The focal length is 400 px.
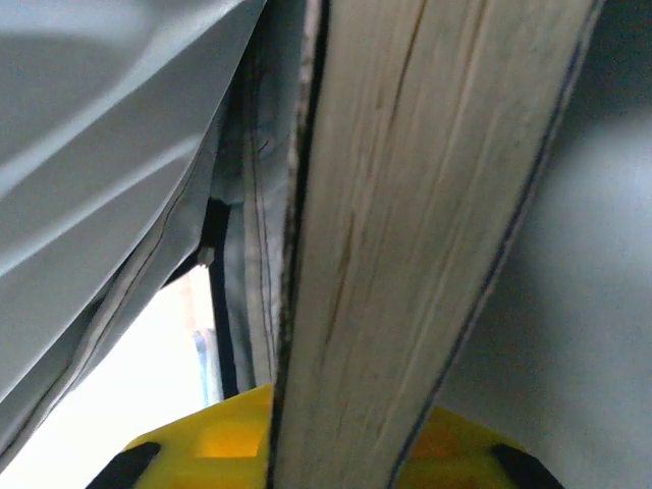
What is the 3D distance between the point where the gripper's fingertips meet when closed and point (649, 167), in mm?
106

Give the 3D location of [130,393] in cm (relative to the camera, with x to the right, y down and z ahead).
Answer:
(-37.5, 28.1, 76.6)

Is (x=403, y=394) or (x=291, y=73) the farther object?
(x=291, y=73)

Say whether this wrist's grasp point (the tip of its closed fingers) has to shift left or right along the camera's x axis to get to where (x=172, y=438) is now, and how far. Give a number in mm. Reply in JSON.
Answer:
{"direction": "left", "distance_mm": 26}

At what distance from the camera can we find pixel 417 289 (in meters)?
0.056

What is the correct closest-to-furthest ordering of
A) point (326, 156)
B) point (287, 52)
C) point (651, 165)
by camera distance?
1. point (326, 156)
2. point (651, 165)
3. point (287, 52)

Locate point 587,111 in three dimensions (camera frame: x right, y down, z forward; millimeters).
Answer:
(79, -41, 120)

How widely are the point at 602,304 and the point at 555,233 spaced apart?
25 mm

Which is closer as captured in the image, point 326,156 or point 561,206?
point 326,156

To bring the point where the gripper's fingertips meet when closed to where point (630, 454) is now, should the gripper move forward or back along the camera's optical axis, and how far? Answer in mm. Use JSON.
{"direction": "forward", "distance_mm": 26}

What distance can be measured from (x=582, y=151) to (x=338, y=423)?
0.114 meters

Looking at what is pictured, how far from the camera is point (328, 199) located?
53 mm

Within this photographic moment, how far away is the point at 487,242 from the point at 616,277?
9.2 centimetres

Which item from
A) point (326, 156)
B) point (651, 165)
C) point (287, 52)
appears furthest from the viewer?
point (287, 52)

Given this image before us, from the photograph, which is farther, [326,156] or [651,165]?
[651,165]

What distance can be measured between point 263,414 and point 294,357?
0.075 feet

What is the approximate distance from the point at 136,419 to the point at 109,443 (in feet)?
0.187

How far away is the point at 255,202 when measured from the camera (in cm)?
23.2

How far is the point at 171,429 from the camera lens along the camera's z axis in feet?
0.222

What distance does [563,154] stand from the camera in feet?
0.415

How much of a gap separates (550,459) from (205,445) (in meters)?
0.130

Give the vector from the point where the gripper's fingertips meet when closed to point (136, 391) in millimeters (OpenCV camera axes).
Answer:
(-369, 243, 679)

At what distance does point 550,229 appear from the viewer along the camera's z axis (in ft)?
0.434

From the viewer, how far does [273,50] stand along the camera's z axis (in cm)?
20.0

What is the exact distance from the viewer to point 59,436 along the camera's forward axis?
2.306ft

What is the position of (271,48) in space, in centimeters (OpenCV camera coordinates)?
(-2.7, -10.1, 20.1)

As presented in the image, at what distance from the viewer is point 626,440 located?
0.120m
